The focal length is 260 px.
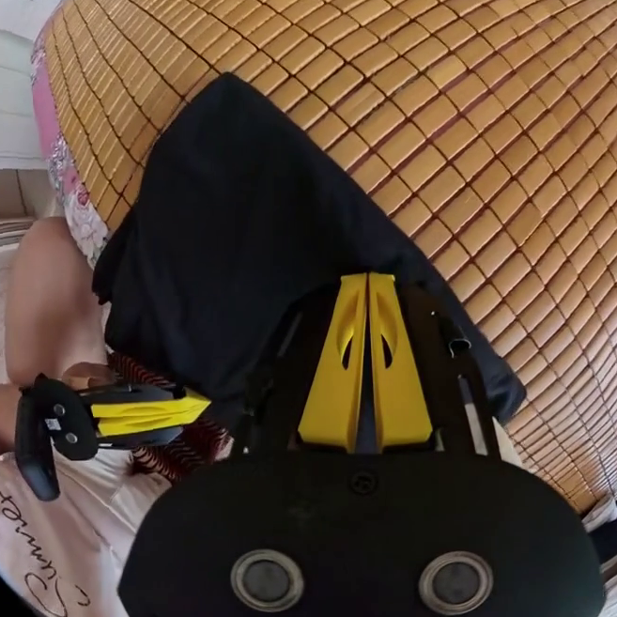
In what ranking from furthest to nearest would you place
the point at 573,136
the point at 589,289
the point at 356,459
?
the point at 589,289 > the point at 573,136 > the point at 356,459

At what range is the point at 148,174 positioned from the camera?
7.96 inches

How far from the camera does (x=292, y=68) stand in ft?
0.521

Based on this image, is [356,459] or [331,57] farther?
[331,57]

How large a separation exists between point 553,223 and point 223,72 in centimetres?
32.4

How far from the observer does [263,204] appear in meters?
0.187

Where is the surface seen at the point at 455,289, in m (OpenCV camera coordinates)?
(0.115, -0.013, 0.185)

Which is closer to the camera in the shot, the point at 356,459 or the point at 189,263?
the point at 356,459

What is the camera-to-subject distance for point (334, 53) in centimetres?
14.8

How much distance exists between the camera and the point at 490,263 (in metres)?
0.173

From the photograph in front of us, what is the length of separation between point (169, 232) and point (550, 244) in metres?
0.335

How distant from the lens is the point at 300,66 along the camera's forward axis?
6.19 inches

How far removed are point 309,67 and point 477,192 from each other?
6.76 inches

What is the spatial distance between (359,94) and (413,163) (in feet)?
0.234

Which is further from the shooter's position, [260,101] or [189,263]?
[189,263]

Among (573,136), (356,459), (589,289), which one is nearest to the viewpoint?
(356,459)

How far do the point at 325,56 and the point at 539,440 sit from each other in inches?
17.90

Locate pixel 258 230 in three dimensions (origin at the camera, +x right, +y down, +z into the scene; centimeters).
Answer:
(-3.9, -5.7, 19.3)

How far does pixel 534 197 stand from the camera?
14.8 centimetres

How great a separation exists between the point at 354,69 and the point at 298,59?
1.93 inches

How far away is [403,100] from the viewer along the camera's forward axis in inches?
5.93

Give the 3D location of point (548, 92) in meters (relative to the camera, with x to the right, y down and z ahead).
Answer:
(0.203, -0.189, 0.110)

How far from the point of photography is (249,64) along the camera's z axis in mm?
163
